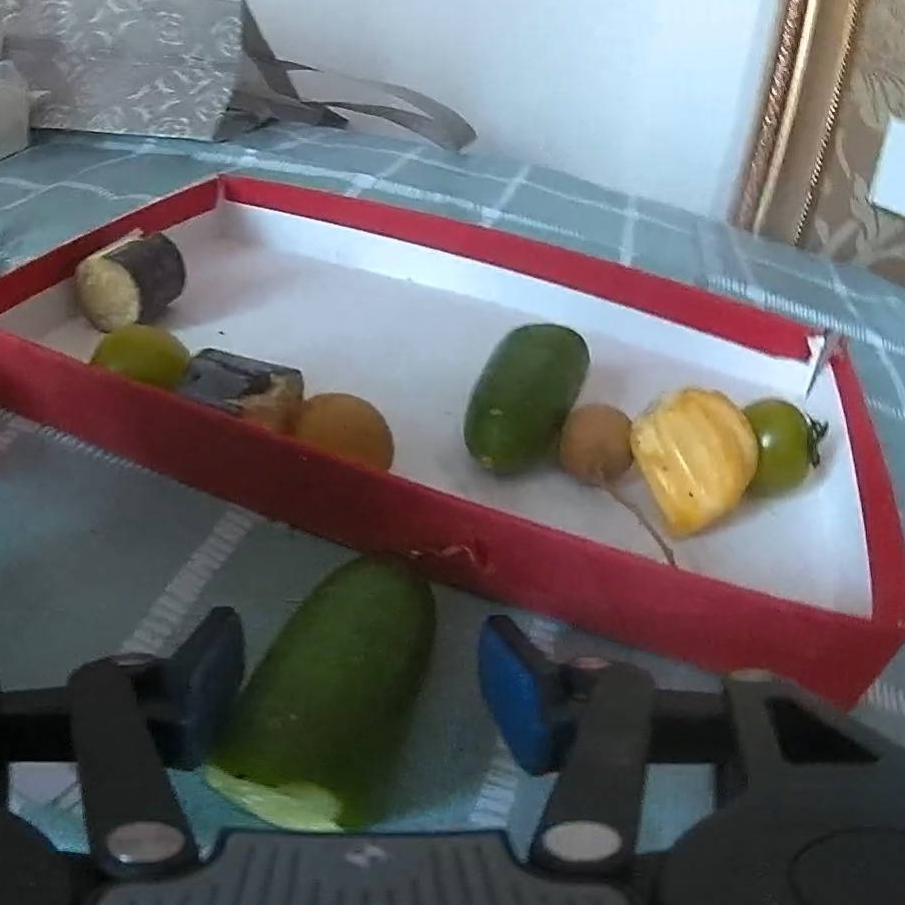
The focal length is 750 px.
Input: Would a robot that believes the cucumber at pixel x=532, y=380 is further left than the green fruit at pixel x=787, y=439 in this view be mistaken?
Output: No
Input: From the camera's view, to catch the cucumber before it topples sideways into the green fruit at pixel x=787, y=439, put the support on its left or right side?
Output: Right
